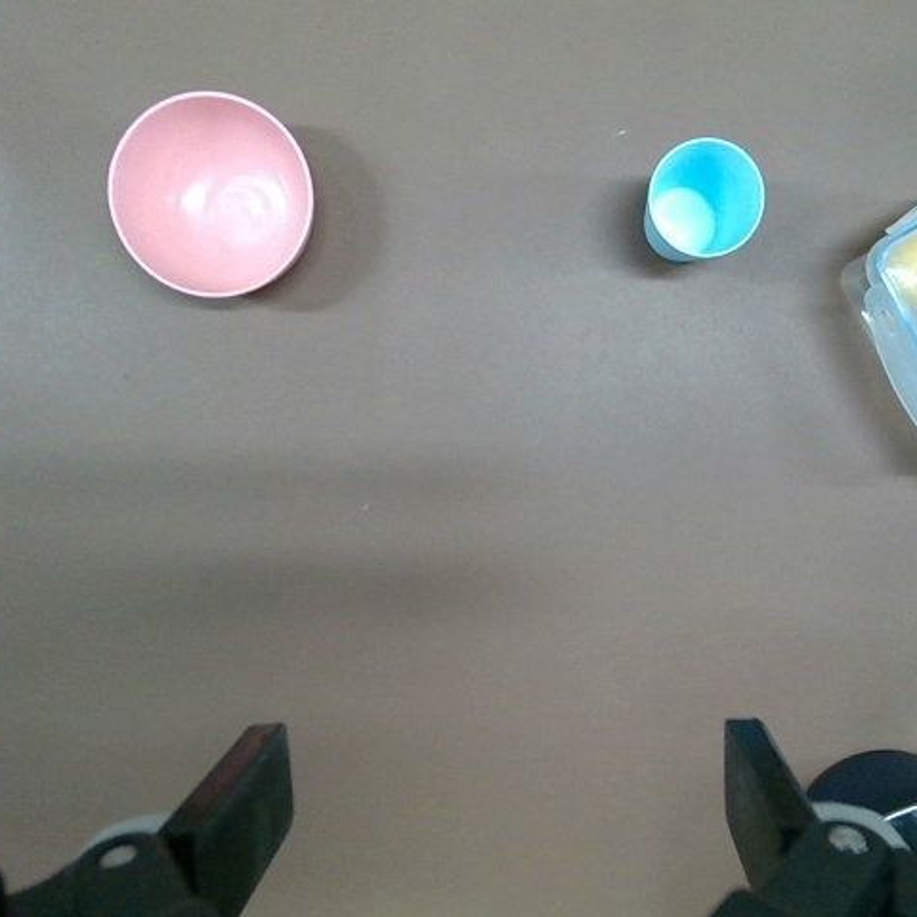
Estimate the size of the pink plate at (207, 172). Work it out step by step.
Physical size ≈ 13.6 cm
Opposite edges: (211, 92), (211, 297)
Apparent size = 297 - 92 = 205 px
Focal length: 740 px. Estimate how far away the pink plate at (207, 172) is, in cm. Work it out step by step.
Distance from the camera = focal length · physical size / apparent size = 740 · 13.6 / 205 = 49.1 cm
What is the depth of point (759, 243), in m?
0.568
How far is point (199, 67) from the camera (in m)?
0.538
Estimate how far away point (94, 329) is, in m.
0.554
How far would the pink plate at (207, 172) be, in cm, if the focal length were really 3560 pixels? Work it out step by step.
Distance from the camera = focal length · physical size / apparent size = 3560 · 13.6 / 205 = 236.2 cm
